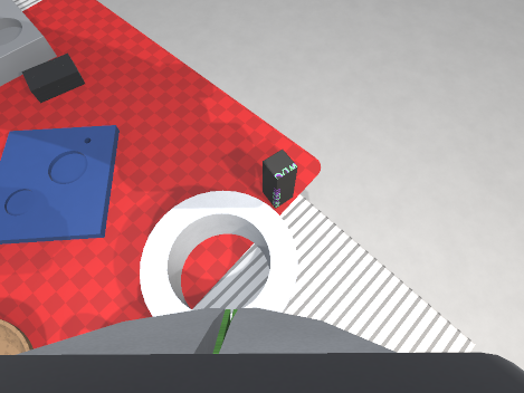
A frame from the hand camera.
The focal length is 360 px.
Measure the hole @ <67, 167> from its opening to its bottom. 5 mm
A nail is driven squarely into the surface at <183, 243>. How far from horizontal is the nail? 0 degrees
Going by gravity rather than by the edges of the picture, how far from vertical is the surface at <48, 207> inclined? 90 degrees
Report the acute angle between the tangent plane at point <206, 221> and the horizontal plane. 89 degrees
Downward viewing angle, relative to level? 65 degrees
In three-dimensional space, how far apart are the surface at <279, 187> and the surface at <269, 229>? 40 mm
